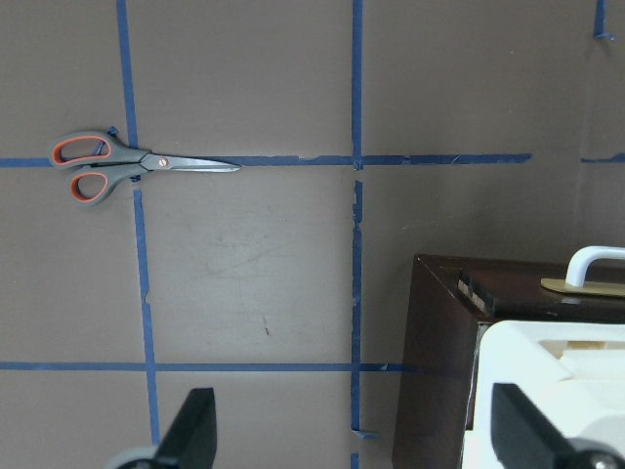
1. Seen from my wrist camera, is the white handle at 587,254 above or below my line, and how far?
19 mm up
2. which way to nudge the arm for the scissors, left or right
Left
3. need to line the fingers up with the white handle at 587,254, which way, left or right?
Right
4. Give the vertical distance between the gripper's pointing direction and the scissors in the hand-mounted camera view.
99 mm up
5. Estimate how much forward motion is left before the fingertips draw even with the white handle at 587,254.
210 mm
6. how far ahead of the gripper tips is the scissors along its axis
330 mm
